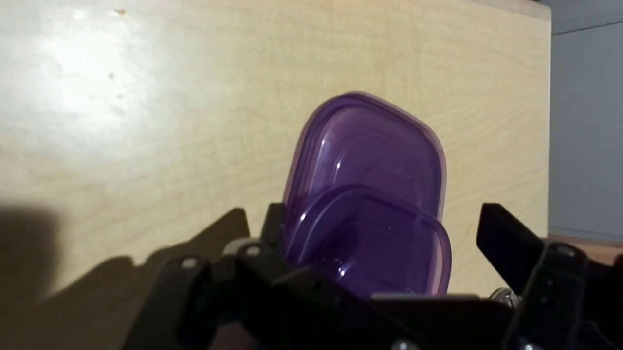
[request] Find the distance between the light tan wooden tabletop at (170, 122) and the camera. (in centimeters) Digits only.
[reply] 15
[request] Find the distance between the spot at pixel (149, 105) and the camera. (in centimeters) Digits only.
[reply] 14
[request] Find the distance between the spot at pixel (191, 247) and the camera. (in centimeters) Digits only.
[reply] 16
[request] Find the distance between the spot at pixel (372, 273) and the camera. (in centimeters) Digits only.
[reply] 23
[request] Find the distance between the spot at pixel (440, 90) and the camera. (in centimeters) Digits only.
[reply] 30
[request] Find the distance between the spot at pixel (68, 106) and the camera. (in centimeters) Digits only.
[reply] 12
